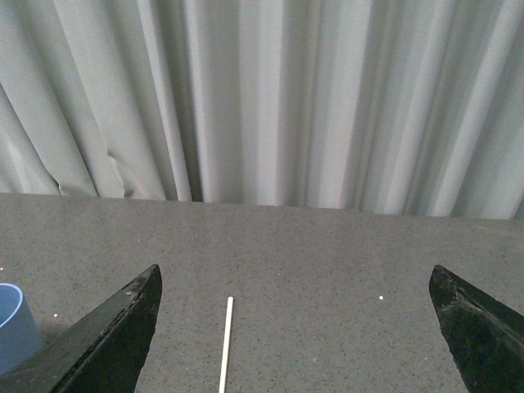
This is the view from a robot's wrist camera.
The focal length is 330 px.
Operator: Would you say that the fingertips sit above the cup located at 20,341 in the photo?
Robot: Yes.
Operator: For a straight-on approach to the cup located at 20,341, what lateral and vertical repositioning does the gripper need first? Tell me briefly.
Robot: 23.9 cm left and 20.1 cm down in the gripper's frame.
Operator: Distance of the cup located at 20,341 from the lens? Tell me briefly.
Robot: 30.8 cm.
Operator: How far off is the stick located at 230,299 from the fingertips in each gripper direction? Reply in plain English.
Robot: To get to the stick located at 230,299: 5.4 cm left, 28.3 cm down and 25.4 cm forward.
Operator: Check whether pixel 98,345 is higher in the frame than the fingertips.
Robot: No.
